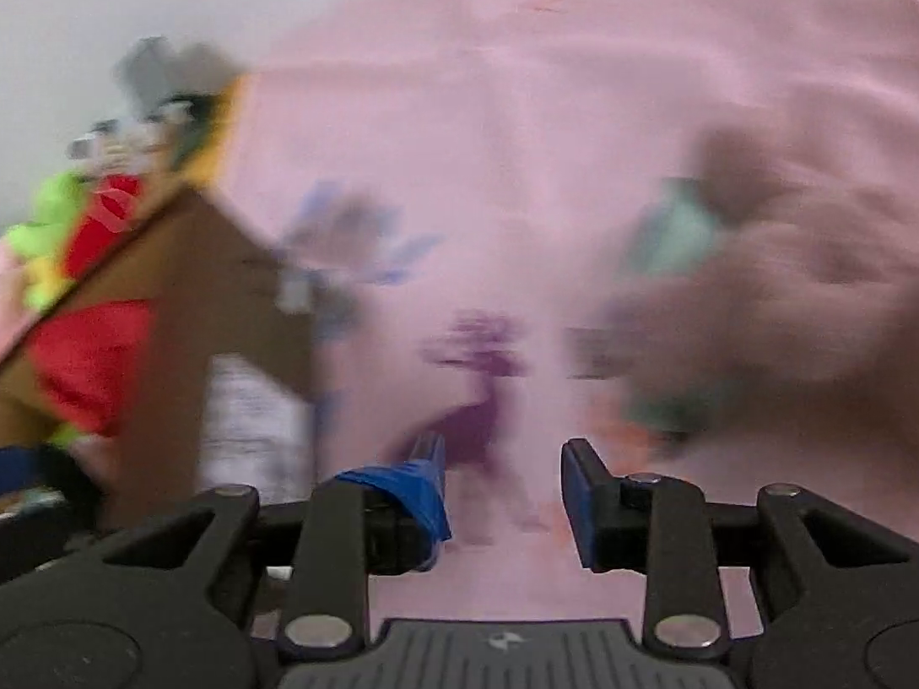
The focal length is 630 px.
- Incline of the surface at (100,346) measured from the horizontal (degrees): 21
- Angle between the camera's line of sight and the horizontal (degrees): 46
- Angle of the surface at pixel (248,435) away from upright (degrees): 1
